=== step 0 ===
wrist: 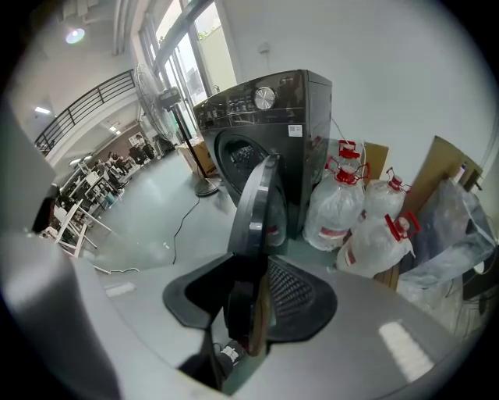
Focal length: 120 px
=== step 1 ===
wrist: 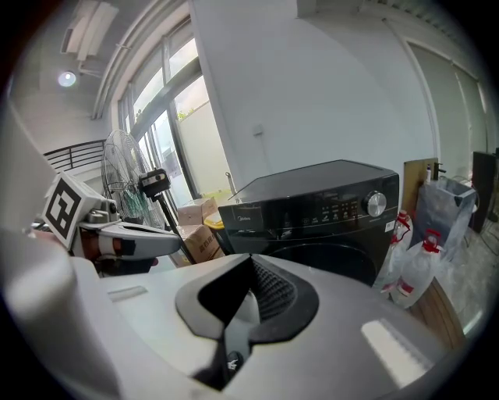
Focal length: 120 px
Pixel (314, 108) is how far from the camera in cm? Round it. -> I'd say 74 centimeters.
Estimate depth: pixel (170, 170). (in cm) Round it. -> I'd say 191 centimeters.
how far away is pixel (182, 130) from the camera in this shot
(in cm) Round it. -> Approximately 153 centimeters.
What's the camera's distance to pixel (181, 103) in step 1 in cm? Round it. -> 138 centimeters, roughly.
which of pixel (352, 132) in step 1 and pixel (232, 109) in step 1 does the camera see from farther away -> Pixel (232, 109) in step 1 is the farther one.
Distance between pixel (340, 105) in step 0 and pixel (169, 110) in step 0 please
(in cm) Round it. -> I get 133 centimeters.
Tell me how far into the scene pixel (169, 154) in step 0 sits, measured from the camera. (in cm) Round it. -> About 321 centimeters.
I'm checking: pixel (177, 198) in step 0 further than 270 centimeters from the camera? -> no
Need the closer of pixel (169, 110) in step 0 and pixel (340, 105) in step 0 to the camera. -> Should be pixel (340, 105) in step 0.
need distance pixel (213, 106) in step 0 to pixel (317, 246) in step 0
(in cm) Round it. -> That's roughly 93 centimeters.
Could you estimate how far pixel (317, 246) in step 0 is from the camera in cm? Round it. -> Close to 66 centimeters.
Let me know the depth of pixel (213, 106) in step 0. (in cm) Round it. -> I'd estimate 41 centimeters.
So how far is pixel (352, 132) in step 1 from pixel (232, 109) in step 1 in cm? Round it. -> Best guess: 107 centimeters.
